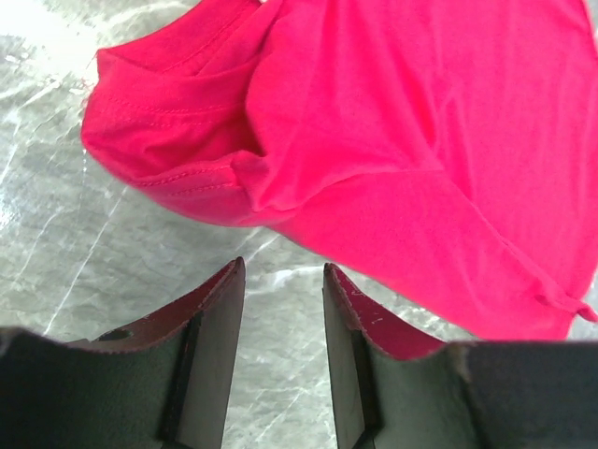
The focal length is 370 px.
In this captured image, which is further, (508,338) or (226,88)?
(508,338)

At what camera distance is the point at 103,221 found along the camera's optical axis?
0.185m

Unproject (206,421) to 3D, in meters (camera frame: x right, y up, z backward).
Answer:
(-0.024, -0.050, -0.093)

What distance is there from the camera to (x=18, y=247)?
6.68 inches

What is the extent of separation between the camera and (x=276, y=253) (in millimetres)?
242

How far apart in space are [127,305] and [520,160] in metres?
0.362

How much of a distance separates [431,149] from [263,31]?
0.505 feet

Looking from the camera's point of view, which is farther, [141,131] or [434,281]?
[434,281]

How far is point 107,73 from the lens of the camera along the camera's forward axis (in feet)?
0.549

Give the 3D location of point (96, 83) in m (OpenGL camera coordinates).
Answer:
(-0.094, 0.067, -0.169)

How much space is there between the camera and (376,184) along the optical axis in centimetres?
26.1

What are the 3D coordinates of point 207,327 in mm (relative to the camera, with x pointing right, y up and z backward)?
(-23, -26, -93)

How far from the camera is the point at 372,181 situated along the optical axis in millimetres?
258

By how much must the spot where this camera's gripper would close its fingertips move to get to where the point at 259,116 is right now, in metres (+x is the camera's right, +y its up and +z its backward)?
(-0.014, 0.074, -0.036)

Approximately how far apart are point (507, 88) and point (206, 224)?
11.17 inches

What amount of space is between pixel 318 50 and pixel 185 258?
0.142 metres

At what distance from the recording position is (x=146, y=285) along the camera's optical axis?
20.4cm

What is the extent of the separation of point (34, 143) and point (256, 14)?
0.401 ft

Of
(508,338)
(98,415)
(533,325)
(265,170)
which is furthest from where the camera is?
(533,325)

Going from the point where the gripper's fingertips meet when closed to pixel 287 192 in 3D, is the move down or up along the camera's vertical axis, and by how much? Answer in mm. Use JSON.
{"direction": "up", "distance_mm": 36}

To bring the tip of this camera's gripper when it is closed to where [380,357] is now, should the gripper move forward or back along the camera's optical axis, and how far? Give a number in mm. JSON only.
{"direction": "back", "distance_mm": 92}

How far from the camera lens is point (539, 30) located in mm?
317

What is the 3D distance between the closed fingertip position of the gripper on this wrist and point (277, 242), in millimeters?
92

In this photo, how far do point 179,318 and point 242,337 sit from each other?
0.168m

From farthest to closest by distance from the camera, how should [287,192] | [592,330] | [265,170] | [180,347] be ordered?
[592,330], [287,192], [265,170], [180,347]

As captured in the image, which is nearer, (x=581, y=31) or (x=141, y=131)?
(x=141, y=131)

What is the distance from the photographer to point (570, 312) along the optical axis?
19.64 inches
